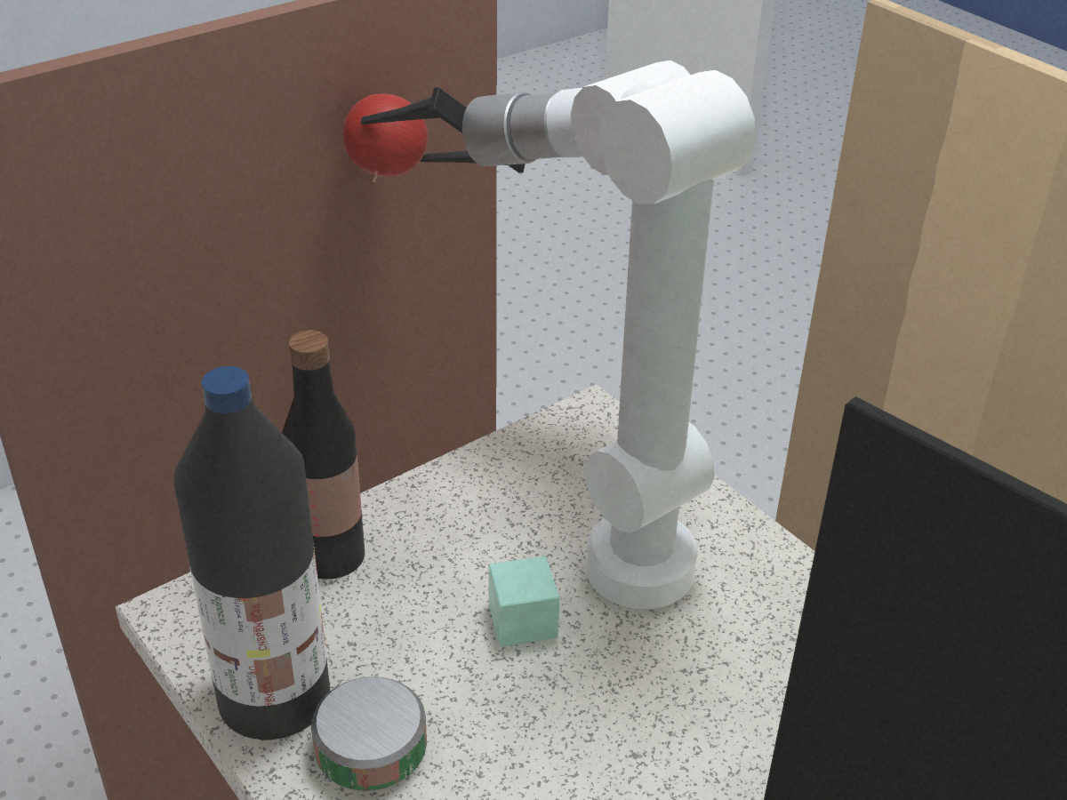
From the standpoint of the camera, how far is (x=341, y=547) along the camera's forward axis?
1.129 metres

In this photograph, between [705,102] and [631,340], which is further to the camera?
[631,340]

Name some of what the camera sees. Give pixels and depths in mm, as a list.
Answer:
- bottle (252, 563): 898 mm
- cube (523, 601): 1064 mm

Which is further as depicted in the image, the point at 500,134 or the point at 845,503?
the point at 500,134

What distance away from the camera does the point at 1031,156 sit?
4.149 feet

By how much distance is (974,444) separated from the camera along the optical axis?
4.783ft

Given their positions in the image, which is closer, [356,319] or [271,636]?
[271,636]

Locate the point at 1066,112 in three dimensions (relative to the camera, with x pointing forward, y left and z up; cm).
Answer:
(121.8, -49.0, 26.4)

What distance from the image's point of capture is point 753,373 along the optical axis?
264.8 centimetres

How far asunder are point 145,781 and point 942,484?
4.053 feet

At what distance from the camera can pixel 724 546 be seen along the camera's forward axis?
1189 mm

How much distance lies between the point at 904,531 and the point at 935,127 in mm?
861

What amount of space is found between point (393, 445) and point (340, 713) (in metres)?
0.558

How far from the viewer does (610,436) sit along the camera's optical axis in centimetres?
130.9

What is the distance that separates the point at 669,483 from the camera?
1.056m

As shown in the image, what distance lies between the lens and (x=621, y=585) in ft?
3.640

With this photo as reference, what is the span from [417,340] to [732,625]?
51.8cm

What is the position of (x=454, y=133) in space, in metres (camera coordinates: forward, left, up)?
(1.340, 0.080, 0.269)
